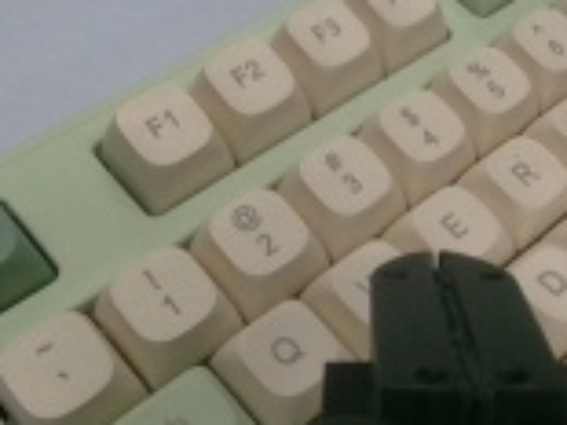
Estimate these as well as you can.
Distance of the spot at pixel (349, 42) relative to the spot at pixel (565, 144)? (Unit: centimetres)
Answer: Roughly 4.6 cm.
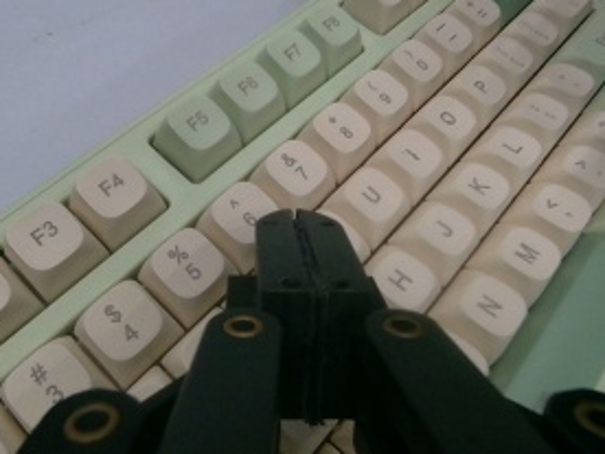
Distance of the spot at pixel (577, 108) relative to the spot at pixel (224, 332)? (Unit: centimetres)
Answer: Roughly 14.1 cm.
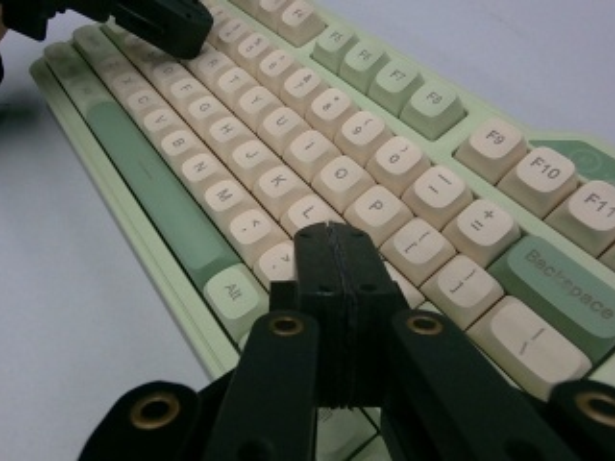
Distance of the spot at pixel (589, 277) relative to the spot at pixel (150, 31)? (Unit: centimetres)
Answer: Roughly 19.3 cm.
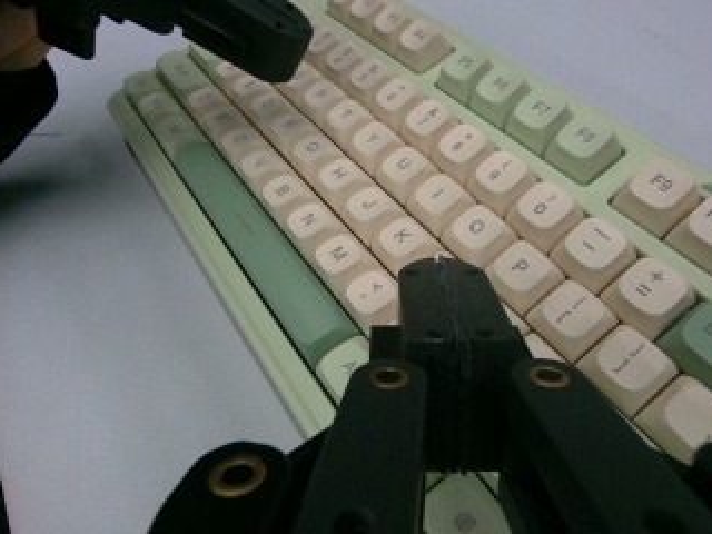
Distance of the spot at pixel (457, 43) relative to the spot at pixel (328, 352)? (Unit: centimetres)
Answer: Roughly 14.1 cm.
